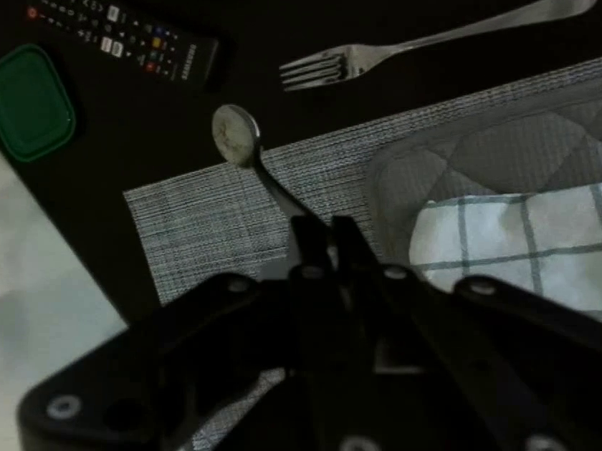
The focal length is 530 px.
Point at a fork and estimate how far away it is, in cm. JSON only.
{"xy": [408, 43], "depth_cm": 33.2}
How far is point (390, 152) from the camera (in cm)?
35.0
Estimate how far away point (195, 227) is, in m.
0.437
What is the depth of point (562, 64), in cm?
30.2
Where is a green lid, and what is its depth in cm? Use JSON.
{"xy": [29, 104], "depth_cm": 47.5}
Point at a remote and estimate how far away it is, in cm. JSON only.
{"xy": [125, 32], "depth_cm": 39.6}
